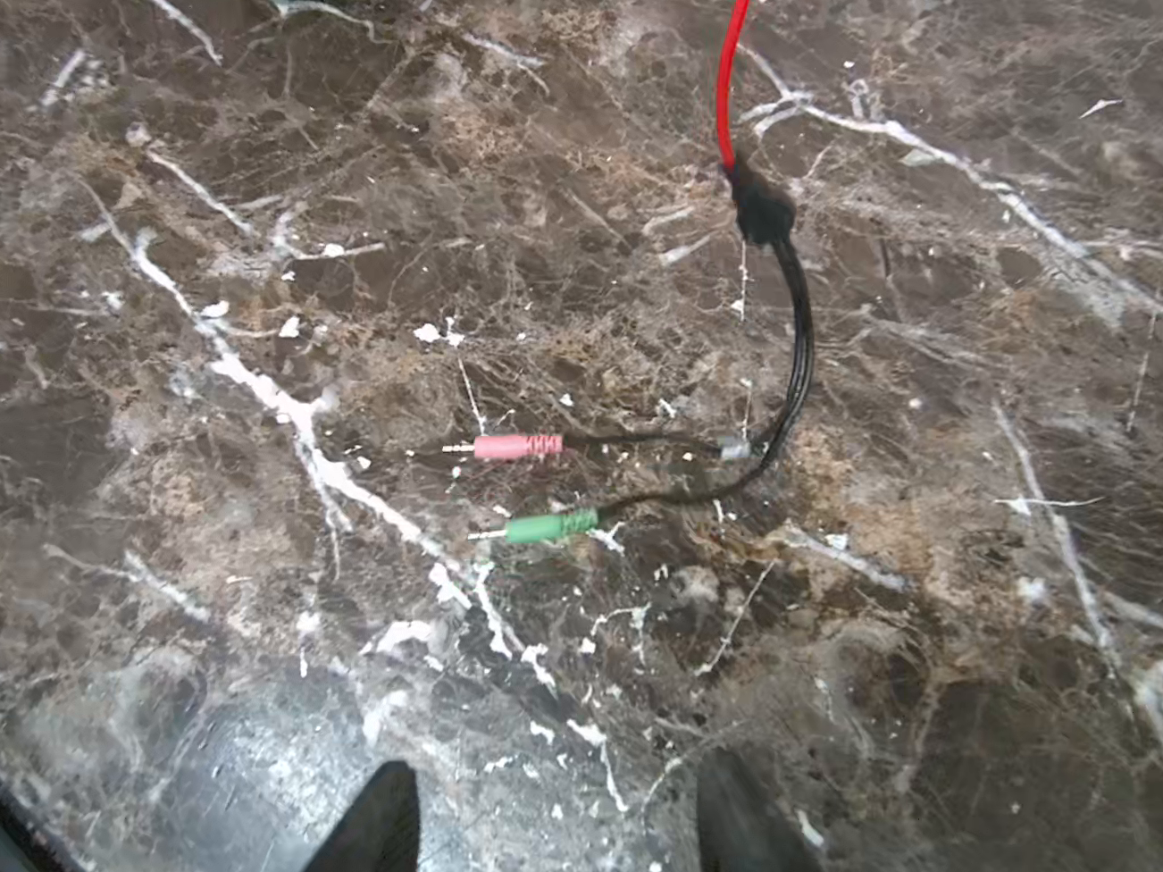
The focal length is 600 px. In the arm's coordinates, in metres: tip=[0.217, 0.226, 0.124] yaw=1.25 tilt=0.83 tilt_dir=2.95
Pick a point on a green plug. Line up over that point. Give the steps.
Green plug: at (528, 530)
Going straight down, the gripper lands at: (600, 730)
Offset right in the image ≈ -0.025 m
Offset up in the image ≈ 0.065 m
Image right, in the arm's axes = (cos(yaw), sin(yaw)) = (cos(1.25), sin(1.25)) = (0.315, 0.949)
Image up, in the arm's axes = (-sin(yaw), cos(yaw)) = (-0.949, 0.315)
Move = offset right * image right + offset up * image up = -0.025 * (0.315, 0.949) + 0.065 * (-0.949, 0.315) = (-0.070, -0.003) m
Goal = tip + move = (0.217, 0.226) + (-0.070, -0.003) = (0.147, 0.223) m
Distance to move = sqrt((-0.070)^2 + (-0.003)^2) = 0.070 m
Already lined up (within 0.02 m)? 0.070 >= 0.02, so no
